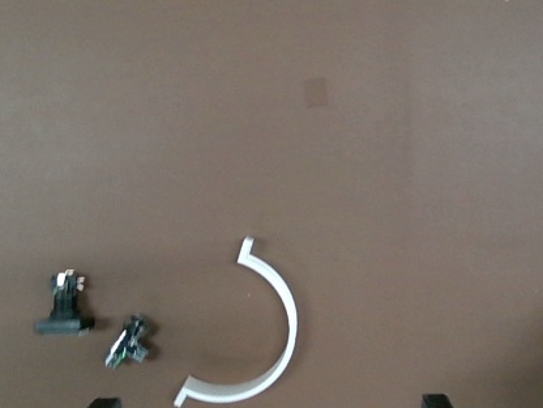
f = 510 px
Determine the distance from the spot at pixel (208, 137) to the spot at pixel (329, 314). Answer in millimeters. No need to be exact. -> approx. 226 millimeters
Need depth of the spot at pixel (80, 347) from the camera. Answer in millimeters. No need to be exact. -> approx. 560 millimeters
how far apart the spot at pixel (37, 321) and the spot at pixel (379, 229)
Answer in millimeters. No need to be exact. -> approx. 368 millimeters
Depth estimate for the spot at pixel (329, 314), please. Answer in millimeters. No need to be exact. -> approx. 537 millimeters
From where this photo was taken, how far away is the spot at pixel (249, 281)? Answer in millimeters. No need to be exact. -> approx. 541 millimeters
